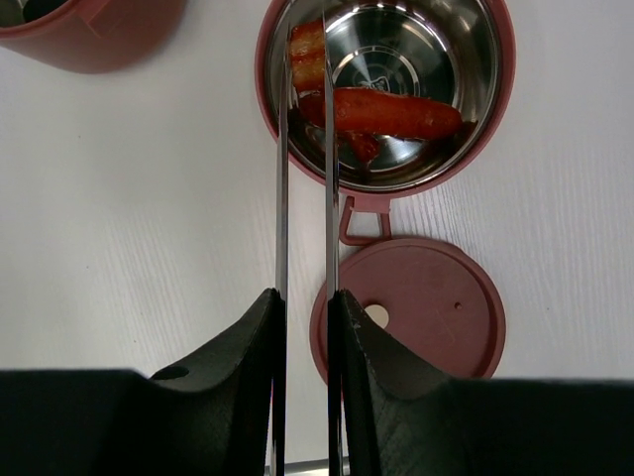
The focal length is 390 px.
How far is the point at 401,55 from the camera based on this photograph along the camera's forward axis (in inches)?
10.39

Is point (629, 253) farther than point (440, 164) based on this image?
Yes

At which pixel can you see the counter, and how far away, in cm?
(139, 207), 30.1 cm

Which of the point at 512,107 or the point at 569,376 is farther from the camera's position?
the point at 569,376

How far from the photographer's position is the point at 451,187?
0.28m

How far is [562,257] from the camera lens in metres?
0.28

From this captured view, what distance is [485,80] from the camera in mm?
230

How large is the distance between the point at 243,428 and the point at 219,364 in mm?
22

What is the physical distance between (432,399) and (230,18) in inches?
12.07

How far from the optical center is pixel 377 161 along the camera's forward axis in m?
0.28

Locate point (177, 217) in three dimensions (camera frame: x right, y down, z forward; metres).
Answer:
(-0.108, -0.018, 0.300)

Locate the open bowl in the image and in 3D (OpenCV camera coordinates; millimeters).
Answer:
[497, 99], at (103, -81, 220)

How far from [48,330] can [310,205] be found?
0.24 m

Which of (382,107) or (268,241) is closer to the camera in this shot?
(382,107)

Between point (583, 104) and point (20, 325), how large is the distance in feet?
1.54

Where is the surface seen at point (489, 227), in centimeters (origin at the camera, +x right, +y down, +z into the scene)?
(12.8, -1.0, 28.6)

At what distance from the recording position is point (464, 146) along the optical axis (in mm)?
228

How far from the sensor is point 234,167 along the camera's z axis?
0.29 meters

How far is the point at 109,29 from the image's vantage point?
0.22 metres
